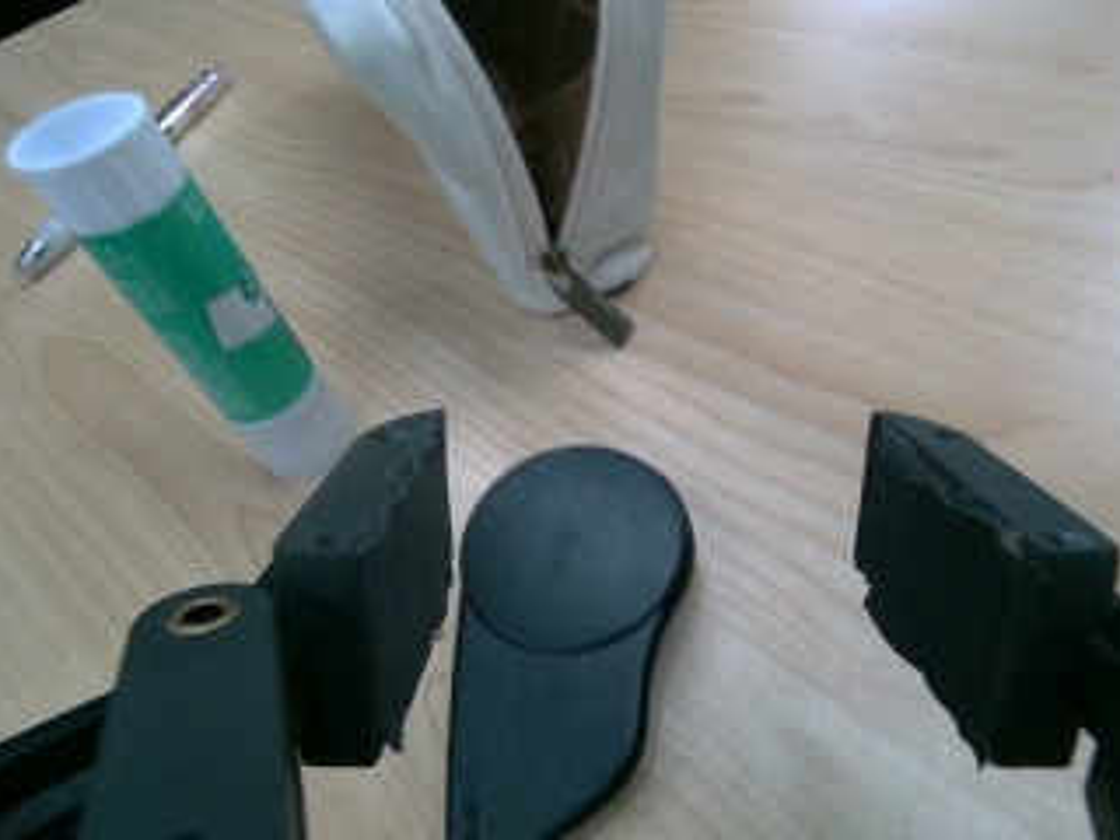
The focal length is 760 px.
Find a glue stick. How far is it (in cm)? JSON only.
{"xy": [92, 155], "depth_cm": 13.0}
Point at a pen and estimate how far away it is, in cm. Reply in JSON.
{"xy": [204, 92], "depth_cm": 35.1}
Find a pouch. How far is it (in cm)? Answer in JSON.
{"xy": [516, 82], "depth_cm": 18.0}
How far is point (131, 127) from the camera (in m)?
0.13
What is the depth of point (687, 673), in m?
0.15
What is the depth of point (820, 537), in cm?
16.6
